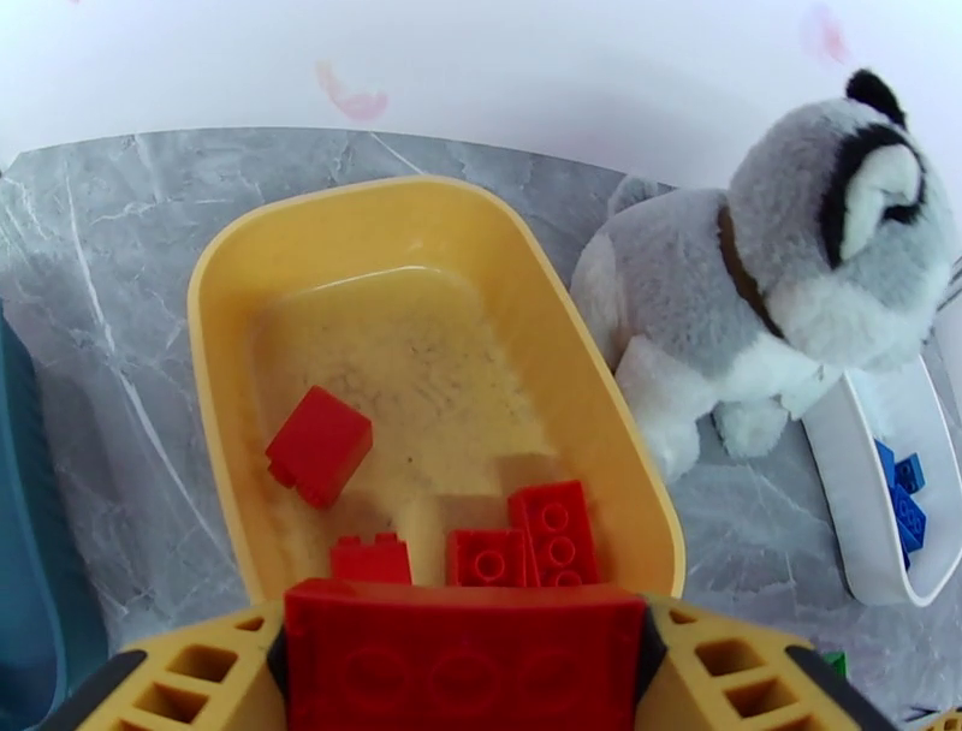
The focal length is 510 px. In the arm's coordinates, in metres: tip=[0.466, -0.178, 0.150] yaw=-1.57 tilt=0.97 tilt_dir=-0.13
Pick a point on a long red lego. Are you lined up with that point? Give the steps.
Long red lego: at (548, 513)
Where the gripper would land, going straight down: (479, 624)
Gap right in the image ~ 0.059 m
Gap up in the image ~ 0.049 m
Image right, in the arm's axes = (cos(yaw), sin(yaw)) = (cos(-1.57), sin(-1.57)) = (0.001, -1.000)
Image up, in the arm's axes = (-sin(yaw), cos(yaw)) = (1.000, 0.001)
Move = gap right * image right + gap up * image up = 0.059 * (0.001, -1.000) + 0.049 * (1.000, 0.001) = (0.049, -0.059) m
Target = tip + move = (0.466, -0.178) + (0.049, -0.059) = (0.515, -0.237) m
Distance to move = sqrt(0.049**2 + (-0.059)**2) = 0.077 m
Lined up (within 0.02 m)? 0.077 >= 0.02, so no
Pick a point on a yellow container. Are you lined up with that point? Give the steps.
Yellow container: at (405, 295)
Where the gripper would land, going straight down: (479, 624)
Gap right in the image ~ -0.011 m
Gap up in the image ~ 0.171 m
Image right, in the arm's axes = (cos(yaw), sin(yaw)) = (cos(-1.57), sin(-1.57)) = (0.001, -1.000)
Image up, in the arm's axes = (-sin(yaw), cos(yaw)) = (1.000, 0.001)
Move = gap right * image right + gap up * image up = -0.011 * (0.001, -1.000) + 0.171 * (1.000, 0.001) = (0.171, 0.011) m
Target = tip + move = (0.466, -0.178) + (0.171, 0.011) = (0.637, -0.167) m
Distance to move = sqrt(0.171**2 + 0.011**2) = 0.171 m
Lined up (within 0.02 m)? 0.171 >= 0.02, so no
